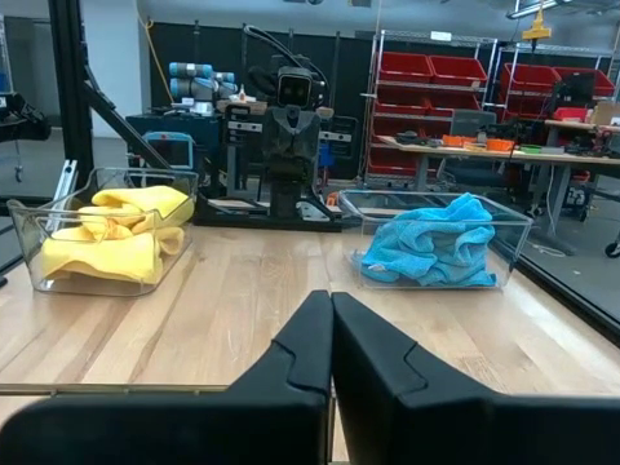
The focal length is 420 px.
narrower than 10 inches, the blue towel? Return JSON.
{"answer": true}
From the camera, how far is the blue towel, in inches? Return JSON.
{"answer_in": 21.7}
